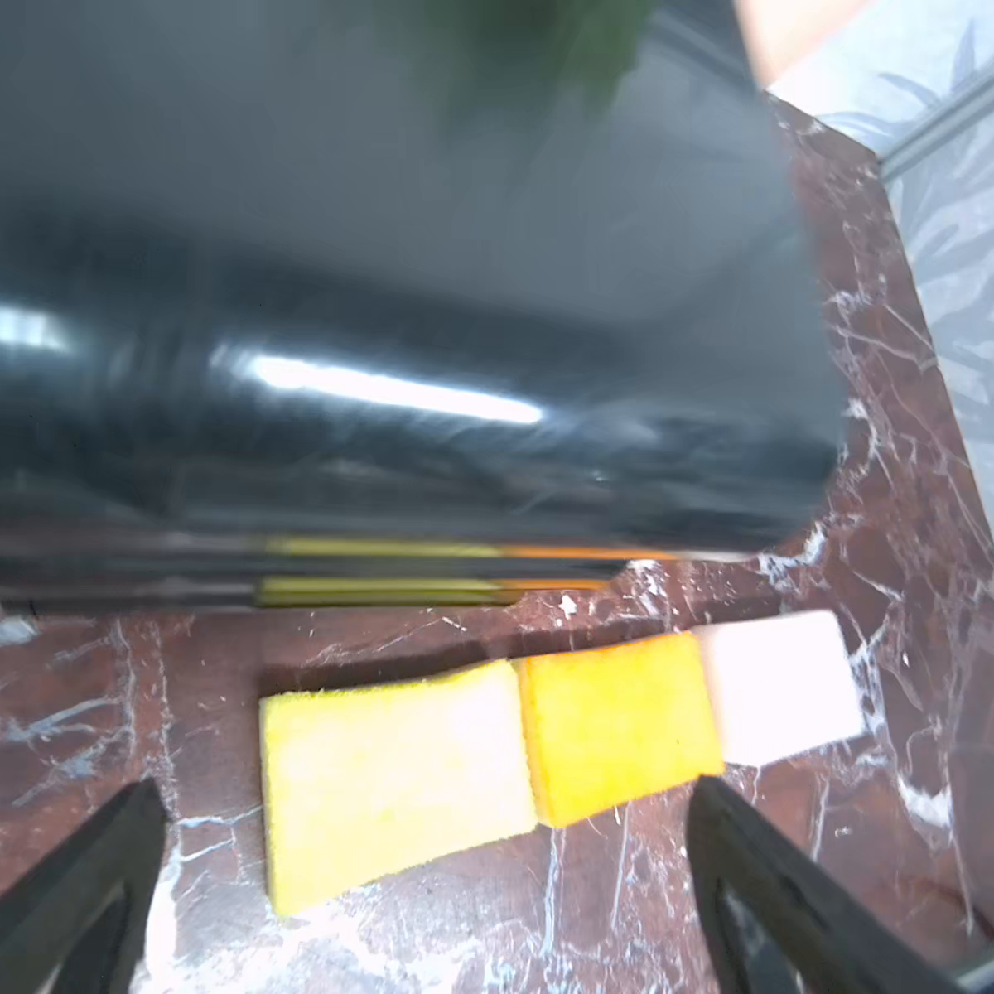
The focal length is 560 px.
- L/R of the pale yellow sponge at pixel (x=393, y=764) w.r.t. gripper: Left.
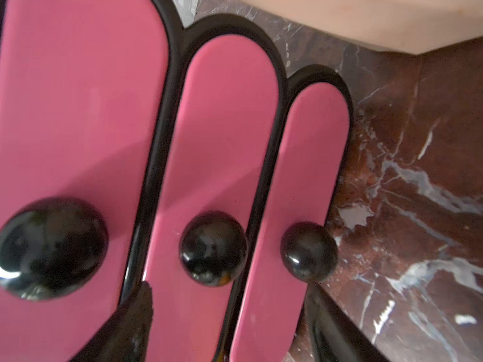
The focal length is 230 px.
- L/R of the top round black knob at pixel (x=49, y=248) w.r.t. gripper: Left.
